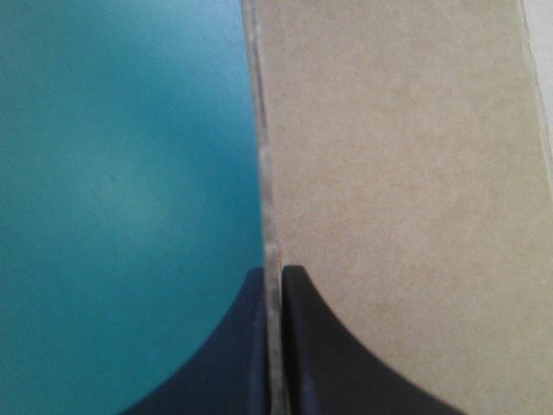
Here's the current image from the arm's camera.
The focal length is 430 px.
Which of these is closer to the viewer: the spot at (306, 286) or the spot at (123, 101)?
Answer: the spot at (306, 286)
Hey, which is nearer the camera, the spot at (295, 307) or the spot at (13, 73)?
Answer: the spot at (295, 307)
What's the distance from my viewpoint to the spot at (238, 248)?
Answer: 296 millimeters
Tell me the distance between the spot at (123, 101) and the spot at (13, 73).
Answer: 103 millimeters
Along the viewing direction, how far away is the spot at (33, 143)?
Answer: 342 millimeters
